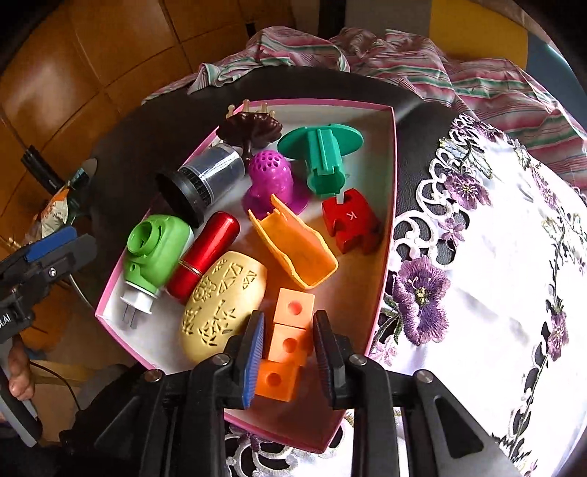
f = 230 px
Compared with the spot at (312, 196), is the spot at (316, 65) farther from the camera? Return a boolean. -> True
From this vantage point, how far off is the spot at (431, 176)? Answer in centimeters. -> 17.9 cm.
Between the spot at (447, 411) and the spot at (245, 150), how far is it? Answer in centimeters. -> 23.5 cm.
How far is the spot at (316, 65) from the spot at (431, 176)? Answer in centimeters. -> 49.9 cm.
